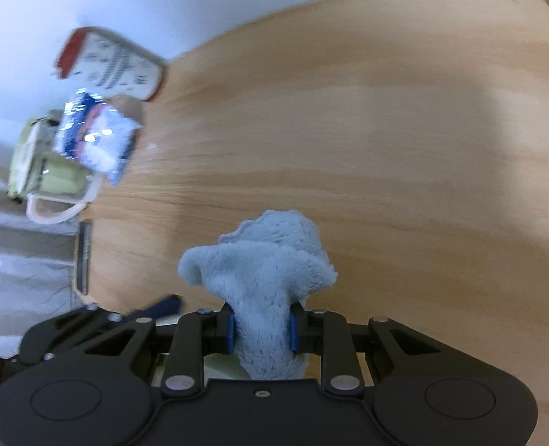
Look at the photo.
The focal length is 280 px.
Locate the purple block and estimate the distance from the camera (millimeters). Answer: not in the image
camera to the surface at (419, 345) distance pls Answer: roughly 71mm
If you stretched a string from the surface at (296, 17) straight to the fluffy grey-blue cloth @ (266, 270), how long would it be? Answer: roughly 290mm
